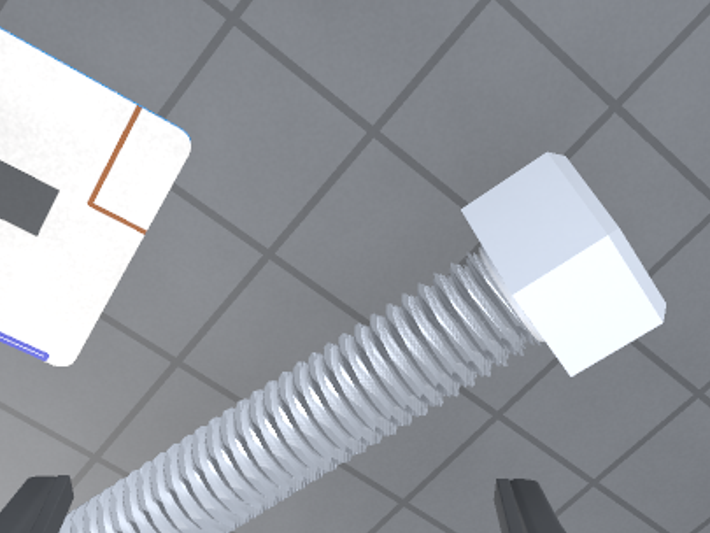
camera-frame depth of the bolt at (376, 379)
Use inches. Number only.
5.3

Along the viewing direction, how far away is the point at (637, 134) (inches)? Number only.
5.5

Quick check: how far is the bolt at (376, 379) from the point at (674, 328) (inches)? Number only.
2.5

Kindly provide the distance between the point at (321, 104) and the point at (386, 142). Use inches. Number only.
0.5

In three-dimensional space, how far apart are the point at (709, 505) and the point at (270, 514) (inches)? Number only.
3.8

